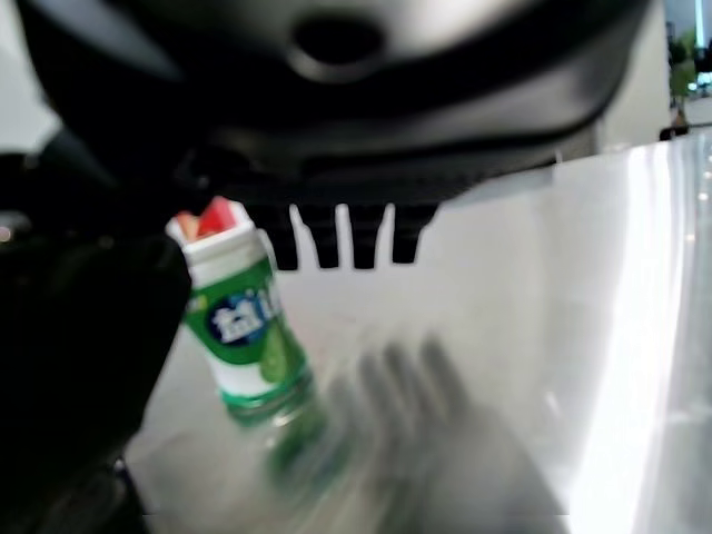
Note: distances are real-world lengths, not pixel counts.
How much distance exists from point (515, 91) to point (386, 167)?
0.023 meters

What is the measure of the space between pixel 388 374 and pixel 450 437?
50 millimetres

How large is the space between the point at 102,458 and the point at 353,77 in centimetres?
8.1

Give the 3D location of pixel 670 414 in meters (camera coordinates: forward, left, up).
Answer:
(0.088, -0.084, -0.036)

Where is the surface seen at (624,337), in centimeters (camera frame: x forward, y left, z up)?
(12.0, -9.7, -2.1)

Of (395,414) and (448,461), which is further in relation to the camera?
(395,414)

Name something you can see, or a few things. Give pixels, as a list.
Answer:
- bottle [239, 334]

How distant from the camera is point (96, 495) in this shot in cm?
8.3

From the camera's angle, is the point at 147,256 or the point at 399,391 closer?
the point at 147,256

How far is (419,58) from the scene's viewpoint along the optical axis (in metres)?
0.045

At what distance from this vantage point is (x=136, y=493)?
150 millimetres

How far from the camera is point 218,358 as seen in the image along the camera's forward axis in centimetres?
16.4

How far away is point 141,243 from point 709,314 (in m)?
0.170

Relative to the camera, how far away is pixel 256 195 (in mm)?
74

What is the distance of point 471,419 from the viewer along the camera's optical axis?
11.3 centimetres

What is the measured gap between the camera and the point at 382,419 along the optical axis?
0.131 meters

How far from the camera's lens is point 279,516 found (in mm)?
109

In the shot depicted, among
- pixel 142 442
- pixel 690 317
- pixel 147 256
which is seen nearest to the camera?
pixel 147 256
